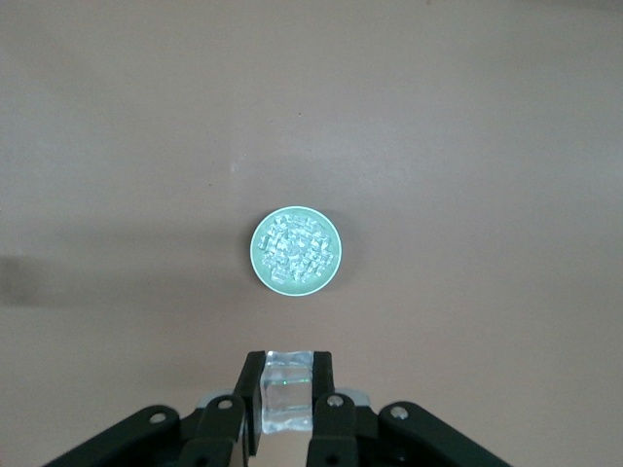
Give me the range from the camera to the pale green bowl. Use mm. A rough figure will do. Spell it out.
five hundred seventy-two millimetres
need width of the pale green bowl
Use mm. A rough figure will do. Spell it out.
one hundred thirty-eight millimetres
